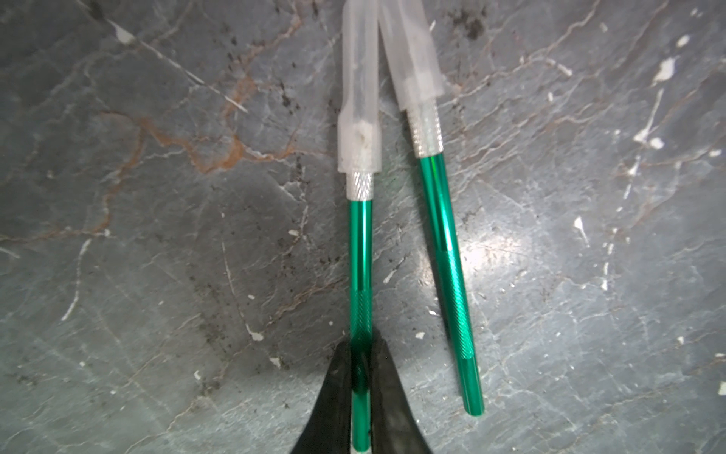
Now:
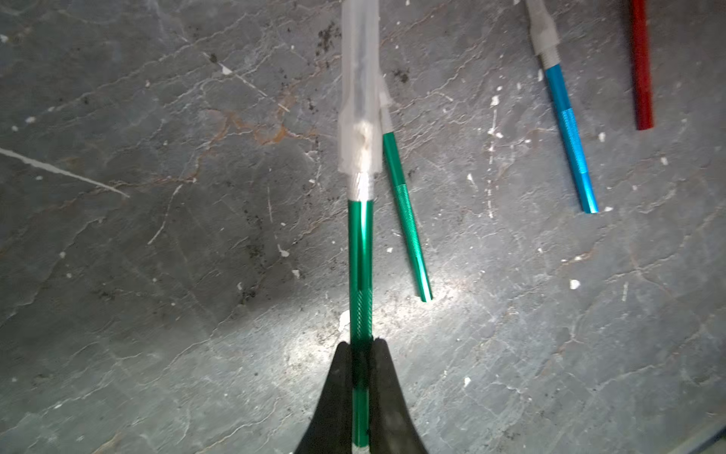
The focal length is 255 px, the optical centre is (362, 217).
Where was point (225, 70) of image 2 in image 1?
[121, 35]
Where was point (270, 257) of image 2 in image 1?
[236, 341]
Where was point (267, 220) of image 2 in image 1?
[227, 291]
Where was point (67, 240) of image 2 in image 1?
out of view
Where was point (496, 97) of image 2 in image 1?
[670, 61]
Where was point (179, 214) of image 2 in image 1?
[95, 282]
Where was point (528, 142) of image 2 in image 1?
[714, 155]
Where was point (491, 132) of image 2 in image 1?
[642, 137]
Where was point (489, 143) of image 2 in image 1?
[632, 160]
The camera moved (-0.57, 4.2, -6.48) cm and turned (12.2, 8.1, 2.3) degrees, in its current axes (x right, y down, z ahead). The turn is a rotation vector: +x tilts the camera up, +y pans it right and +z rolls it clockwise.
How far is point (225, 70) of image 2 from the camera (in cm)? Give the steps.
Same point in image 1: (121, 35)
Lens distortion: small, but non-square pixels can throw off triangulation
Estimated depth ≈ 13.2 cm
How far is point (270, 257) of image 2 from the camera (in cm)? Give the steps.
Same point in image 1: (236, 341)
Lens distortion: small, but non-square pixels can throw off triangulation
Estimated depth ≈ 13.9 cm
